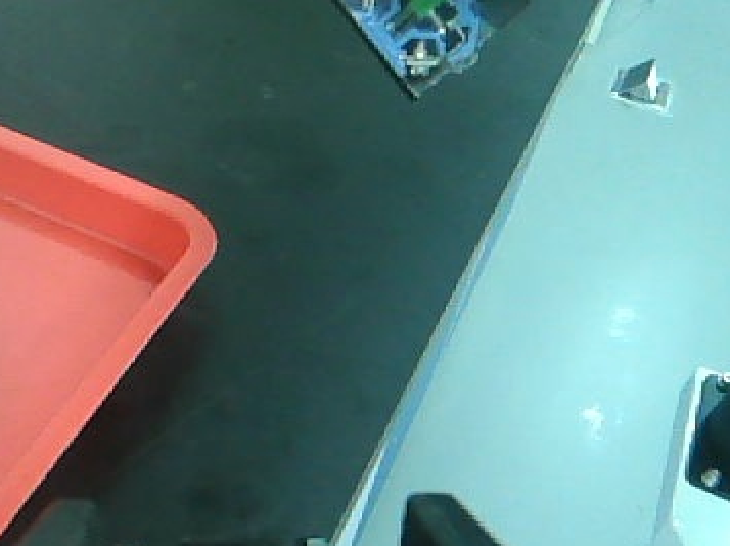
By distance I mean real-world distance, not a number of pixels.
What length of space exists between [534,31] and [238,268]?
0.367 metres

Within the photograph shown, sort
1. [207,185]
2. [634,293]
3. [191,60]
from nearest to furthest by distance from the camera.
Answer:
[207,185] < [191,60] < [634,293]

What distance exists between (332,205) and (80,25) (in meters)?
0.248

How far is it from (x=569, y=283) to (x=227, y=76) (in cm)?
119.0

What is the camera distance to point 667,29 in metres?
2.521

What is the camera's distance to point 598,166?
2058mm

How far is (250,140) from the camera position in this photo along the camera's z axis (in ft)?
2.139

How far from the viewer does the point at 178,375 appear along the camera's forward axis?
1.653 ft

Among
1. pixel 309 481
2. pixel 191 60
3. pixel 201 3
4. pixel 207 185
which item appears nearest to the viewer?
pixel 309 481

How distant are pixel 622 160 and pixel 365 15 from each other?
1861 millimetres

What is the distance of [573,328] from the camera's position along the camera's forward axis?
1.708 meters

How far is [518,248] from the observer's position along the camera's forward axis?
1830 mm

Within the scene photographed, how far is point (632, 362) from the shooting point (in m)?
1.676

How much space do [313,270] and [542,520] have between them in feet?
3.093

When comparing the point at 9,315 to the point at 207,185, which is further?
the point at 207,185

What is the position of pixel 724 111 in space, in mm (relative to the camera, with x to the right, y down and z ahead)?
(768, -345, 2296)

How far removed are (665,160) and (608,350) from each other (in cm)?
59.5

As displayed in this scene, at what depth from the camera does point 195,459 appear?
47.4 centimetres

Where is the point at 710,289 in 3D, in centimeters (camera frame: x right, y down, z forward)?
(60.0, 3.1, 184.6)

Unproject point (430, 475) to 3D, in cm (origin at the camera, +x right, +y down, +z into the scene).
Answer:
(9.3, 28.7, 143.1)

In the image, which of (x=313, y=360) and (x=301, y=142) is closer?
(x=313, y=360)

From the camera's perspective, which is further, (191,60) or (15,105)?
(191,60)

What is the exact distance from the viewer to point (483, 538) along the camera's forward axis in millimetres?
106
